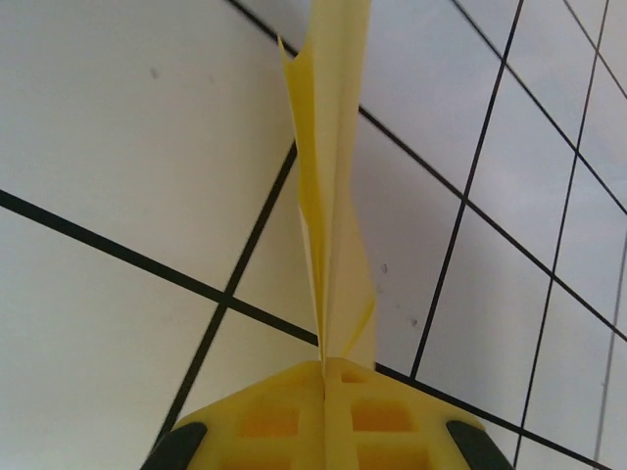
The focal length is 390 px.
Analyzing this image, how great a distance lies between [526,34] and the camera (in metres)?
0.254

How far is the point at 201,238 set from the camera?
13.2 centimetres

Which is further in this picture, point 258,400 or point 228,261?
point 228,261

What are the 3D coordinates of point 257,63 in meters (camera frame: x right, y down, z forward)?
(-0.021, -0.067, 0.148)

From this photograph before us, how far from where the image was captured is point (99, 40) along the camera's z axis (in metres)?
0.119

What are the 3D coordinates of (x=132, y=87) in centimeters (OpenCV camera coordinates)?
(-5.8, -4.9, 12.3)

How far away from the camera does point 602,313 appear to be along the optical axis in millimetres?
290

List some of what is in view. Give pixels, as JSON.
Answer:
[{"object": "folded paper", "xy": [332, 196]}]

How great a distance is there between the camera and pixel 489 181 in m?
0.222

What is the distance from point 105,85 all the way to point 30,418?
0.098m

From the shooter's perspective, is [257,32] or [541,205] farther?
[541,205]

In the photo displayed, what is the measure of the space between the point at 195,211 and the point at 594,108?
0.327 metres

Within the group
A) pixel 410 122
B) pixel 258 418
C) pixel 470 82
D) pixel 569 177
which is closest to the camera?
pixel 258 418

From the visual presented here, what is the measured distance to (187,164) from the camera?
131 millimetres

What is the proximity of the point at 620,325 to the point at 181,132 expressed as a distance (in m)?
0.354

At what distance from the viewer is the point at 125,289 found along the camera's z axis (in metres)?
0.119

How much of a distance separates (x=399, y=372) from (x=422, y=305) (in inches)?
1.33

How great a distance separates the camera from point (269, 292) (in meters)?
0.145
